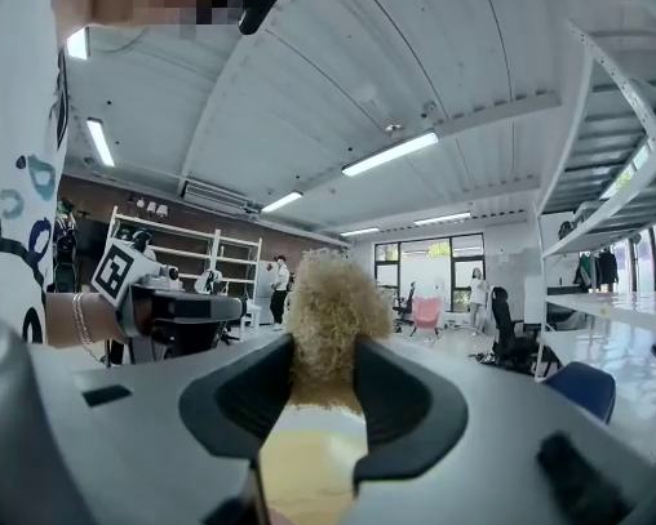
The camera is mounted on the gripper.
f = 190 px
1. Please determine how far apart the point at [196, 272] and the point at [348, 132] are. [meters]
3.99 metres
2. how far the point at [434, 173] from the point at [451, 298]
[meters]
About 3.51 metres, straight-line.
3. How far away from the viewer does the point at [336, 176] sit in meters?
The depth is 2.78 metres.
